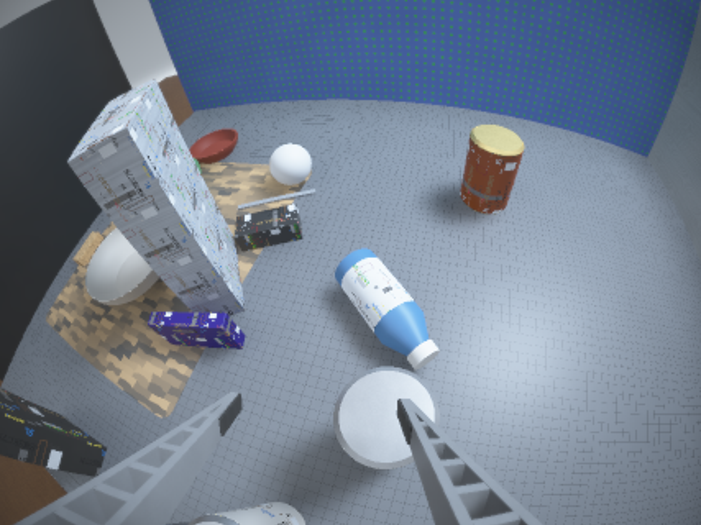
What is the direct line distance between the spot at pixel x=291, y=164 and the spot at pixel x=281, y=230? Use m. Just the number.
0.113

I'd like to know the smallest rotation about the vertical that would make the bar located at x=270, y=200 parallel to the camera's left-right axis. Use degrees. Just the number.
9

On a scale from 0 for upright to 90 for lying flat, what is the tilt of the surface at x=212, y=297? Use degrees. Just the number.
0

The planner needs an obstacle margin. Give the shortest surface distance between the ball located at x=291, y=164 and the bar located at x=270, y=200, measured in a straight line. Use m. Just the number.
0.015

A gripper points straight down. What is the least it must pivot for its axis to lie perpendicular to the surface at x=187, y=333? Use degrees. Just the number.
88

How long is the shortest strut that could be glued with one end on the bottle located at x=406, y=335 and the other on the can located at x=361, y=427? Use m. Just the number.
0.034

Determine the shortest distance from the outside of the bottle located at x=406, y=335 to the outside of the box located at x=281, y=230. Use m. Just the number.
0.096

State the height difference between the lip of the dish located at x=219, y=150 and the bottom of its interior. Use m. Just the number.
0.022

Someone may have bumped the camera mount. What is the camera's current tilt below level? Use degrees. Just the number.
53

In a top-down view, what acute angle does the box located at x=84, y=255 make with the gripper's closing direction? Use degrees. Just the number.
75

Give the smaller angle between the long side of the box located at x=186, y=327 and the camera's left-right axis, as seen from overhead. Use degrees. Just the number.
2

